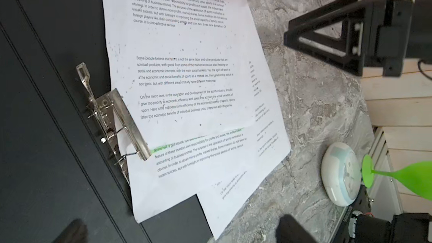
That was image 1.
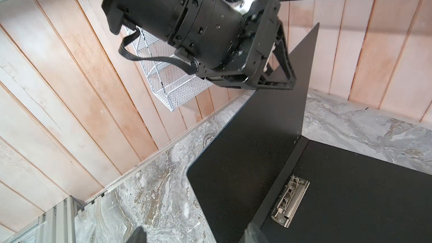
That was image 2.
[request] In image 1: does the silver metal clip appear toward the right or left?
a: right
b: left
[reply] b
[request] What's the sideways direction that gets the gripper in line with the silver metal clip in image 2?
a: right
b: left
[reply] a
